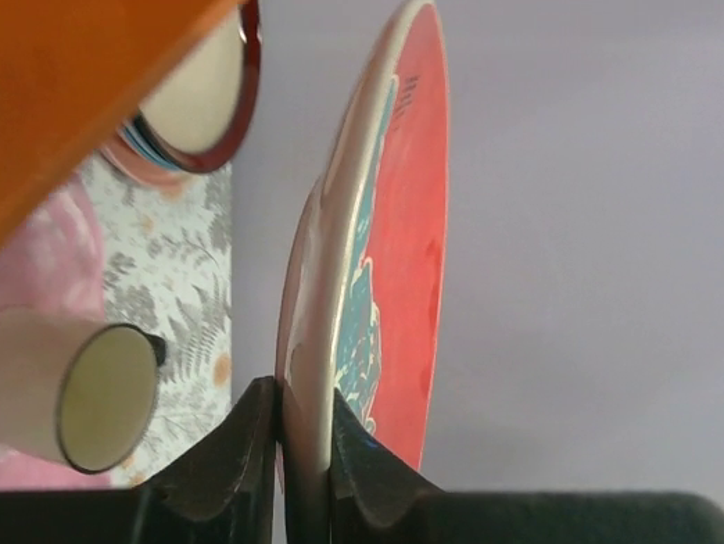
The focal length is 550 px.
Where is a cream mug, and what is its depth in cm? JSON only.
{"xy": [57, 387], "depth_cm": 27.4}
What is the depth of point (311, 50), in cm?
55.6
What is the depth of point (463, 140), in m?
0.533
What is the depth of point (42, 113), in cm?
16.1
